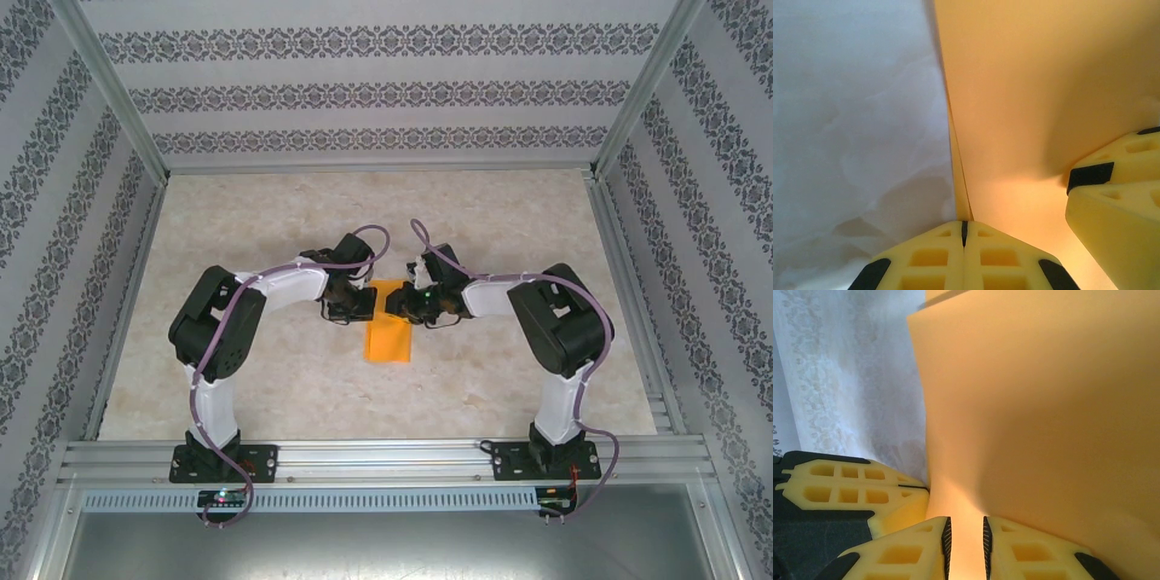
What's the offset between my fingertips and the paper at pixel 1045,90, per axis of my own frame?
[a] right by 1 inch, down by 2 inches, forward by 1 inch [b] right by 1 inch, up by 2 inches, forward by 1 inch [c] left by 1 inch, down by 2 inches, forward by 1 inch [d] left by 1 inch, up by 2 inches, forward by 1 inch
Answer:
b
